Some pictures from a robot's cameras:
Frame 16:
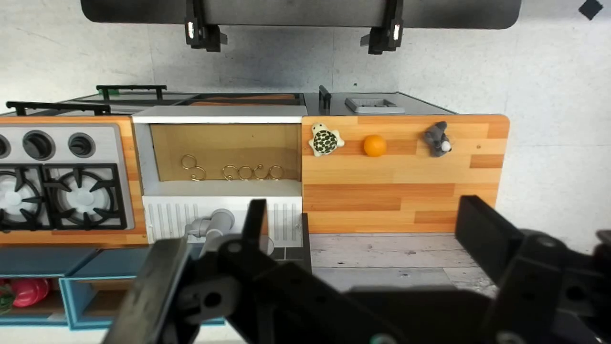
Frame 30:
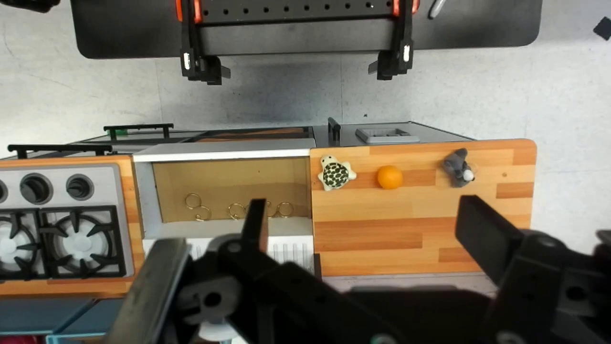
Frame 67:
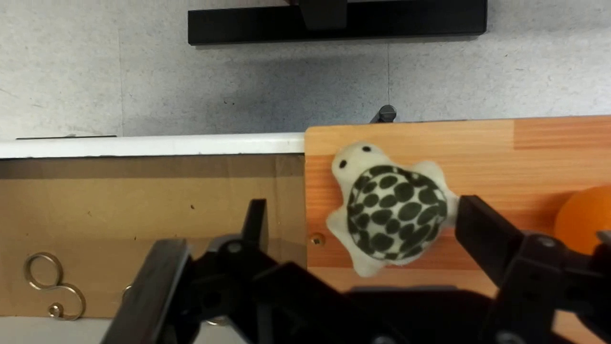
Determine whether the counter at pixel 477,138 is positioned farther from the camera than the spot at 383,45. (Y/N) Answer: N
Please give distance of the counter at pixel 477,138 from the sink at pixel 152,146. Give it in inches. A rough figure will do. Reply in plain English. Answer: I'd say 8 in.
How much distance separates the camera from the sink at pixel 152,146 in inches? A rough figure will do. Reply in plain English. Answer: That's 9 in.
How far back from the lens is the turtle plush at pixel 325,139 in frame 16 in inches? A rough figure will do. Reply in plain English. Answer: Roughly 26 in.
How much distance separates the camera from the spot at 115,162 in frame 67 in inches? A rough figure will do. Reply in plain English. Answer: I'd estimate 12 in.
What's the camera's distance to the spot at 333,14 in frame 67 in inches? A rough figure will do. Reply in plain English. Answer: The depth is 25 in.
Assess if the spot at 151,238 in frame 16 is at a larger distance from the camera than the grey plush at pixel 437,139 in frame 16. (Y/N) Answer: Y
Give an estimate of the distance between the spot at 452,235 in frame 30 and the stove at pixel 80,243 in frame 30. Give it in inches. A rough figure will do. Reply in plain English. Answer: Somewhere around 27 in.
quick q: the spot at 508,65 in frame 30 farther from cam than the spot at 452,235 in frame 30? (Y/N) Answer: Y
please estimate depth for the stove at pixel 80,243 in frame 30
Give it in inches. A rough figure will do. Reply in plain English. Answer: The camera is 26 in from the stove at pixel 80,243 in frame 30.
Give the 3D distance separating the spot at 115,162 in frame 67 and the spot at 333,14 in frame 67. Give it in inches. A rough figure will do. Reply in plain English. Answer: Somewhere around 19 in.
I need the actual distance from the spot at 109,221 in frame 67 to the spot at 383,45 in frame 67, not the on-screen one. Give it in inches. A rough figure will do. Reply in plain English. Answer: Best guess: 25 in.
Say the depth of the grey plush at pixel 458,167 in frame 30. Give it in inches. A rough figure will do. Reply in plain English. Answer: Maybe 23 in.
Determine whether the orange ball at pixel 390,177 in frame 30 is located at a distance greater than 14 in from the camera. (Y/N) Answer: Y
